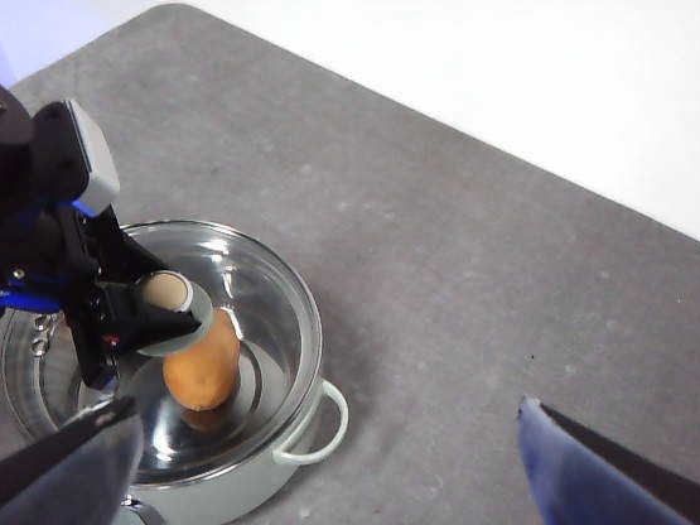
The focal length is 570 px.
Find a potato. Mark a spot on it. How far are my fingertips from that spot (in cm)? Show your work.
Where the fingertips would meet: pixel (331, 411), depth: about 13.4 cm
Potato: pixel (201, 362), depth: about 47.7 cm
Ahead = object depth - fingertip depth = 47.7 - 13.4 = 34.3 cm
Right of the fingertips: about -10.9 cm
Down from the fingertips: about 2.6 cm
Distance = sqrt(ahead^2 + right^2 + down^2) = sqrt(34.3^2 + (-10.9)^2 + 2.6^2) = 36.1 cm
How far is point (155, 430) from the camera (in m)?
0.509
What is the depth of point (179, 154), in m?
0.762
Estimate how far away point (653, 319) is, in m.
0.652
